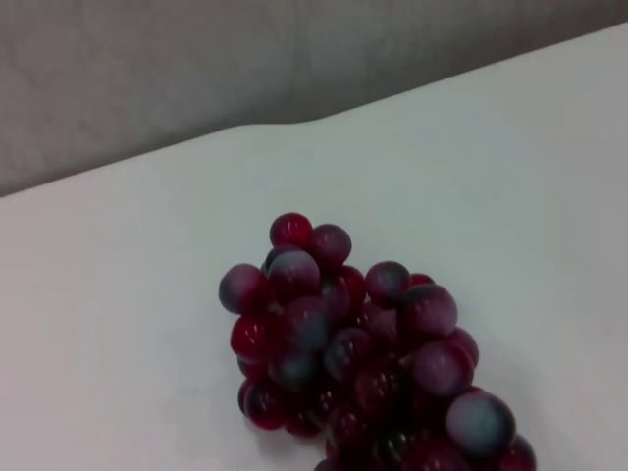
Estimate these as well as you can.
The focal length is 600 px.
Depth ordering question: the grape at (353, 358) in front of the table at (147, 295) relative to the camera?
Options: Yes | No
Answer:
Yes
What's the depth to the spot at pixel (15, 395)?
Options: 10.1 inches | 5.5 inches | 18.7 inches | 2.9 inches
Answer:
10.1 inches
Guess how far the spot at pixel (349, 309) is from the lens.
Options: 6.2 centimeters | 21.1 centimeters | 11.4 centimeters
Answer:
21.1 centimeters
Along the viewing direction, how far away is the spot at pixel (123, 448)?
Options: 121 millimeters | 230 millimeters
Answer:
230 millimeters
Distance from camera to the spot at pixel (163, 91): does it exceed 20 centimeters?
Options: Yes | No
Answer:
Yes
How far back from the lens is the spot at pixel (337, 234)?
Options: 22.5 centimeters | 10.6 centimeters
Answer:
22.5 centimeters
